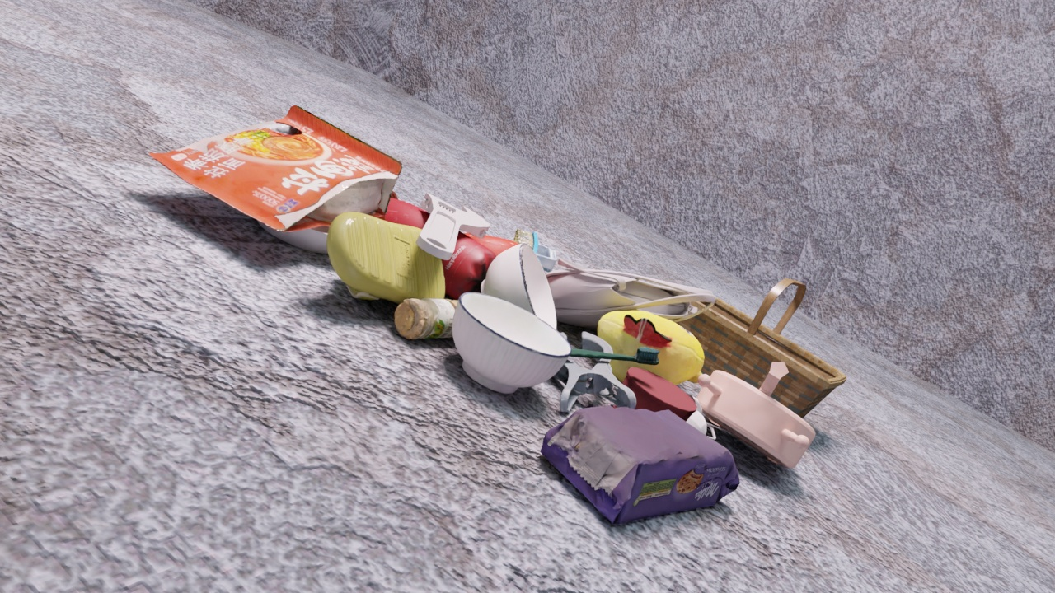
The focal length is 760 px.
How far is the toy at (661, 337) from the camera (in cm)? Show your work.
Opposite edges: (598, 336), (700, 343)
Actual span ≈ 12.6 cm
Span in pixels = √((700 - 598)² + (343 - 336)²) = 102 px
Depth = focal length · actual span / span in pixels = 760 · 12.6 / 102 = 93.9 cm
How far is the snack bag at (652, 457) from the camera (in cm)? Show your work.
Opposite edges: (541, 448), (738, 484)
Actual span ≈ 17.4 cm
Span in pixels = √((738 - 541)² + (484 - 448)²) = 200 px
Depth = focal length · actual span / span in pixels = 760 · 17.4 / 200 = 66.1 cm
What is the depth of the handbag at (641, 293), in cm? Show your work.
Opposite edges: (546, 274), (711, 305)
Actual span ≈ 22.4 cm
Span in pixels = √((711 - 546)² + (305 - 274)²) = 168 px
Depth = focal length · actual span / span in pixels = 760 · 22.4 / 168 = 101.3 cm
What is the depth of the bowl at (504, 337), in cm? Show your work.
Opposite edges: (456, 310), (564, 364)
Actual span ≈ 11.6 cm
Span in pixels = √((564 - 456)² + (364 - 310)²) = 121 px
Depth = focal length · actual span / span in pixels = 760 · 11.6 / 121 = 72.9 cm
